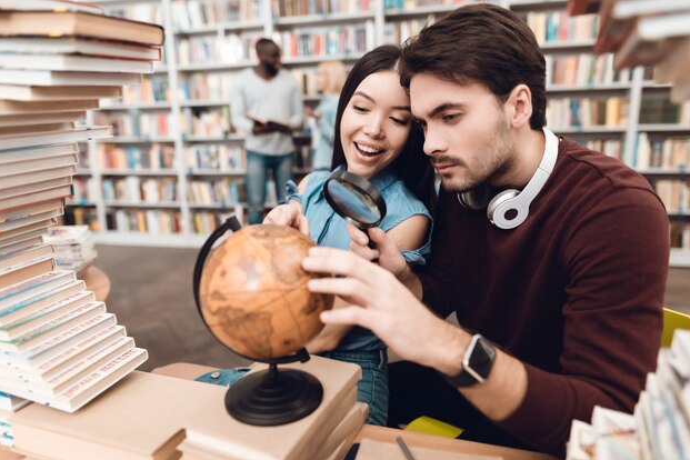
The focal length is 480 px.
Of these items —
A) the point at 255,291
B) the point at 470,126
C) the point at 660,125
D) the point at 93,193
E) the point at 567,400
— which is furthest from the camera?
the point at 93,193

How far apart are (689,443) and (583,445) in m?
0.21

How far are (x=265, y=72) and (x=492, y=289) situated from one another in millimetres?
4105

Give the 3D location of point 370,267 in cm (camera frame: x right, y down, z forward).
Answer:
(5, 7, 85)

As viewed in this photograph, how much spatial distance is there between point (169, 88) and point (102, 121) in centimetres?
113

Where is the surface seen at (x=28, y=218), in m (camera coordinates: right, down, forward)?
(-0.74, -0.03, 1.14)

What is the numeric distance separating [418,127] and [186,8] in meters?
5.06

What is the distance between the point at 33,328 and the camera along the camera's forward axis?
105 centimetres

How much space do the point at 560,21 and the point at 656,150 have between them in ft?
5.24

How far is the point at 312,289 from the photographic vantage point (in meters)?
0.82

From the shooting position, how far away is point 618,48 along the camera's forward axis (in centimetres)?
70

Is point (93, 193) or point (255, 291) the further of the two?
point (93, 193)

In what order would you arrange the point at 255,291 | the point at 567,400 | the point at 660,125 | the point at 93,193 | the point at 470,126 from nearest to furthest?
the point at 255,291 < the point at 567,400 < the point at 470,126 < the point at 660,125 < the point at 93,193

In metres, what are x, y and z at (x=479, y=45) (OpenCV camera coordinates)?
(0.36, -0.50, 1.31)

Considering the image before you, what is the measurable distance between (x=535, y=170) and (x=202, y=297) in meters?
1.03

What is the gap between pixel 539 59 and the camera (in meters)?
1.42

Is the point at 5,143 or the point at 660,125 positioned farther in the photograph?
the point at 660,125

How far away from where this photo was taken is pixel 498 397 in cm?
94

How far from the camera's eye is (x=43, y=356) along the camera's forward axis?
102 cm

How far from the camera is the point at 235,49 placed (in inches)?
220

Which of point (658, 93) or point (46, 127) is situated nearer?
point (46, 127)

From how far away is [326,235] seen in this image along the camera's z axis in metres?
1.69

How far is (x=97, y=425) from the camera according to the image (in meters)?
0.97
